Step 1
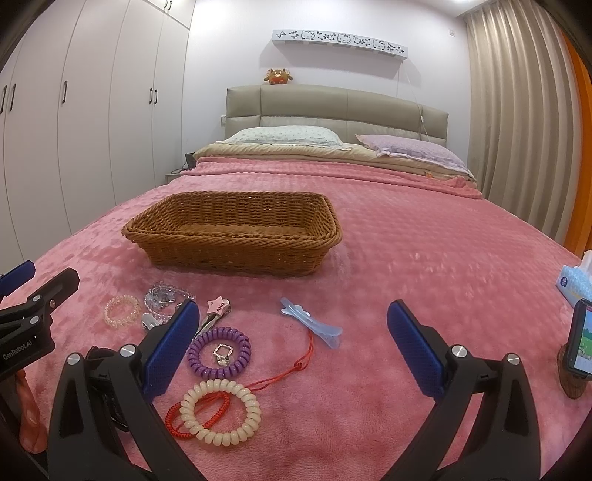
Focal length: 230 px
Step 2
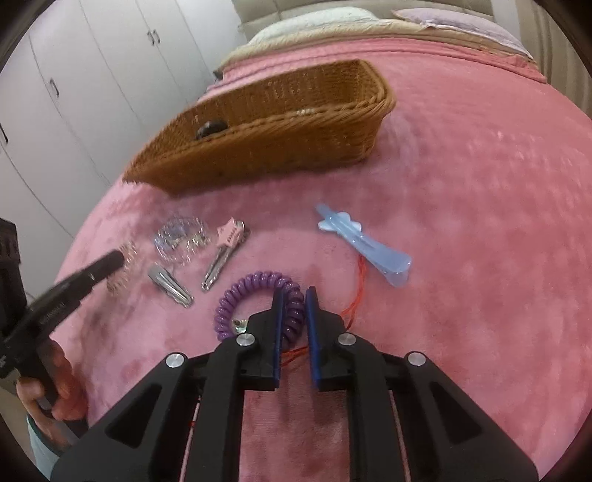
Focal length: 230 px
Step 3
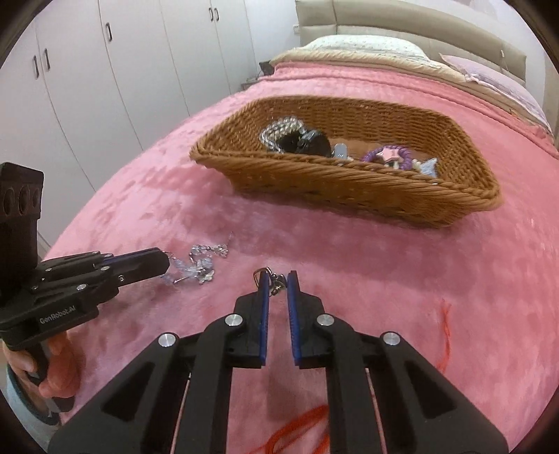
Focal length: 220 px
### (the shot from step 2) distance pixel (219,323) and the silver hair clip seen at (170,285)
58 mm

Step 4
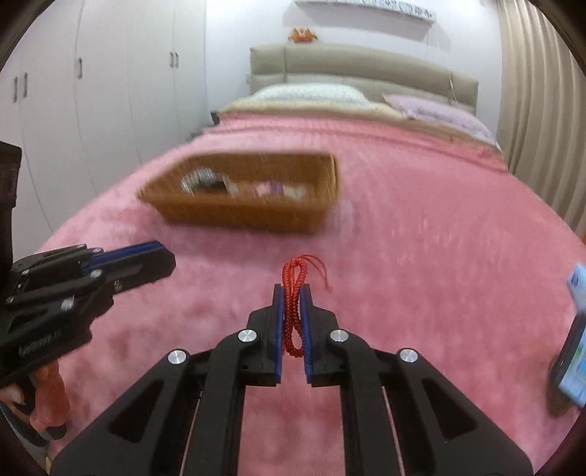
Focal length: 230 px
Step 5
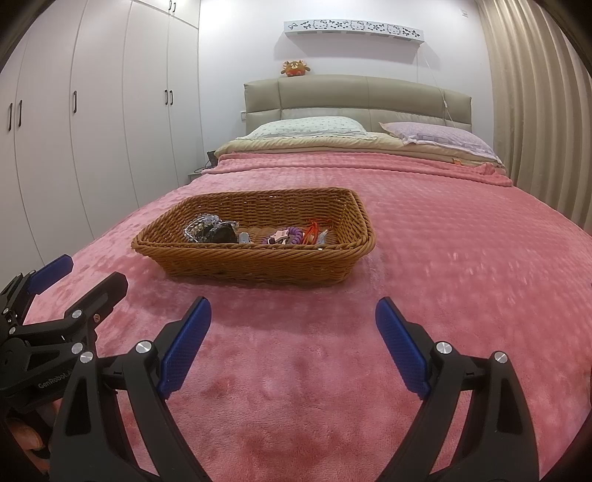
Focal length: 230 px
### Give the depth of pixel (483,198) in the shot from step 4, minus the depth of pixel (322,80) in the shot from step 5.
-973 mm

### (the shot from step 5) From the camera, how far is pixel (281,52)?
1441 mm

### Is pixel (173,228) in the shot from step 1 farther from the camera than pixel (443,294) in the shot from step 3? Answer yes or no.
yes

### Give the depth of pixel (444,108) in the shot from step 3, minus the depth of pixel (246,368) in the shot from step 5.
262 mm

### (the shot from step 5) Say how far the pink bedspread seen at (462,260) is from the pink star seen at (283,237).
254 mm

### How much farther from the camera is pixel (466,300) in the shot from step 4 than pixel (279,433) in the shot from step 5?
80 mm

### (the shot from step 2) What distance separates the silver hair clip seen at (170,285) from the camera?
152 mm

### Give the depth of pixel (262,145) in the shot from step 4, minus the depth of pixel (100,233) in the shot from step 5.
-222 mm

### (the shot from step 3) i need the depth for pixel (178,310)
141 mm

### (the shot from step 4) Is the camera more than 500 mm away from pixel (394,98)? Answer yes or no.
yes

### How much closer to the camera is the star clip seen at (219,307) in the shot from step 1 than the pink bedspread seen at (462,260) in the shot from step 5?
54 mm

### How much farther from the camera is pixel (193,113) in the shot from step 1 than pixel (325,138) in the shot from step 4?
956 mm

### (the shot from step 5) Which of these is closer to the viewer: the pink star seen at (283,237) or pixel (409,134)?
the pink star seen at (283,237)

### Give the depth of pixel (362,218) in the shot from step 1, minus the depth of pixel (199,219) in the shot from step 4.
190 mm

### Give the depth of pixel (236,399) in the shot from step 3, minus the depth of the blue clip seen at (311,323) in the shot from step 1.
-104 mm

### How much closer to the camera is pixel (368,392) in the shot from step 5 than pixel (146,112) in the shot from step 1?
1092 mm

